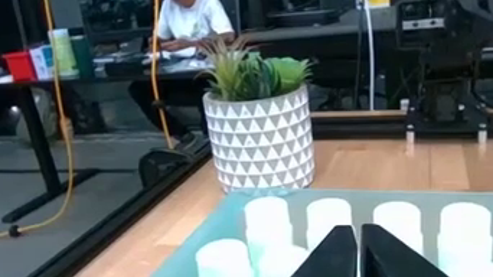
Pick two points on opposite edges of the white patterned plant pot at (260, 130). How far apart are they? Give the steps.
True size ~ 12.1 cm
Edge pixels: (211, 144), (310, 136)
Size in the image = sqrt((310 - 211)**2 + (144 - 136)**2) = 99 px
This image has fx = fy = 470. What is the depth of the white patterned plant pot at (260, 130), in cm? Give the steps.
Distance from the camera = focal length * true size / size in the image = 470 * 12.1 / 99 = 57.4 cm
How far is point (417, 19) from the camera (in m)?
0.534
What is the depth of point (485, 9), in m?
0.515
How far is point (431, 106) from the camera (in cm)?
71.8
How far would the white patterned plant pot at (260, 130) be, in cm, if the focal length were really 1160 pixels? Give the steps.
Distance from the camera = focal length * true size / size in the image = 1160 * 12.1 / 99 = 141.8 cm
